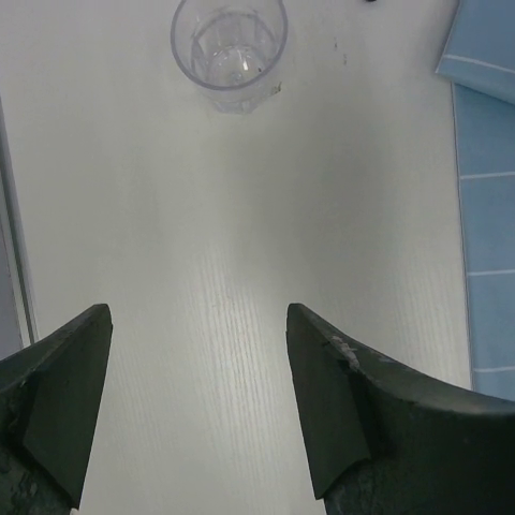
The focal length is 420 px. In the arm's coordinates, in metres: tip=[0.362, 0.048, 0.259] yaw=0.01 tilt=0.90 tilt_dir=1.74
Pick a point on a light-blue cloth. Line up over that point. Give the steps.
Light-blue cloth: pixel (490, 56)
Where the gripper would land: (249, 278)
Error right in the picture ≈ 0.203 m
Error up in the picture ≈ 0.184 m
Picture right, in the arm's axes = (cos(yaw), sin(yaw)) = (cos(0.01), sin(0.01)) = (1.000, 0.010)
Picture up, in the arm's axes = (-sin(yaw), cos(yaw)) = (-0.010, 1.000)
Move = error right × picture right + error up × picture up = 0.203 × (1.000, 0.010) + 0.184 × (-0.010, 1.000) = (0.201, 0.186) m
Target = tip + move = (0.362, 0.048) + (0.201, 0.186) = (0.563, 0.234) m
Length of the move = √(0.201² + 0.186²) = 0.274 m
Lined up to begin with (within 0.02 m)? 0.274 ≥ 0.02, so no
